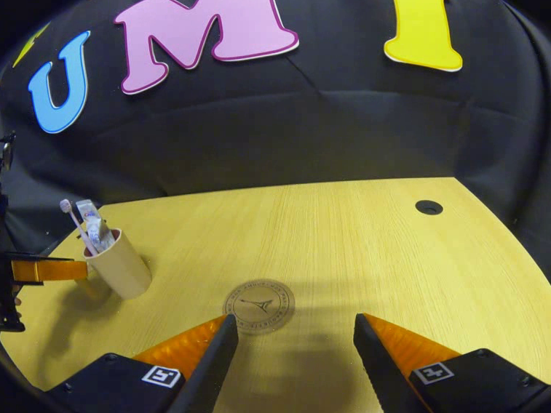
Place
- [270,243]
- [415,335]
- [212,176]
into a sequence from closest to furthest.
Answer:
1. [415,335]
2. [270,243]
3. [212,176]

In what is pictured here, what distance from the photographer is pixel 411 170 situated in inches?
18.02

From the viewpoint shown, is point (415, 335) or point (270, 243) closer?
point (415, 335)

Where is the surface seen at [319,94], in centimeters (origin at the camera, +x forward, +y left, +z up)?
(37.9, -7.7, 23.3)

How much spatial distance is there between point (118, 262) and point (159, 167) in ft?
1.107

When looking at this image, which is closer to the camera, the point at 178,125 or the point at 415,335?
the point at 415,335

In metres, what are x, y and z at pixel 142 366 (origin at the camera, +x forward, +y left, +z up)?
(0.065, 0.059, -0.077)

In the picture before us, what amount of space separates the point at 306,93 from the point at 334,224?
0.273 meters

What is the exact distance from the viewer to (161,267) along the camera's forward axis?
359mm

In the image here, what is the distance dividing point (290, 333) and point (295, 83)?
0.436 m

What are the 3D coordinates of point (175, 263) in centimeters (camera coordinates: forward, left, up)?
(36.3, 17.3, -10.8)

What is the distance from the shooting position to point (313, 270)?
0.300 meters

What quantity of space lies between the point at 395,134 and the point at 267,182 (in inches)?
12.22

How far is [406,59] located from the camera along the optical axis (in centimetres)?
29.5

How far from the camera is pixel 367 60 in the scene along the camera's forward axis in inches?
12.44

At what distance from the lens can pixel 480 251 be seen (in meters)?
0.244

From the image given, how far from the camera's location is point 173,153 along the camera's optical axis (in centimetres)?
49.9

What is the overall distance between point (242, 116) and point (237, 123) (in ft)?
0.067

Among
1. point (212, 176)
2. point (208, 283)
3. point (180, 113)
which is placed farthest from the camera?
point (212, 176)

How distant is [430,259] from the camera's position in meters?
0.265

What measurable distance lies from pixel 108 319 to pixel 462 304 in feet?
1.615

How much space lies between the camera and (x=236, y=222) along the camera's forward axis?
1.471ft
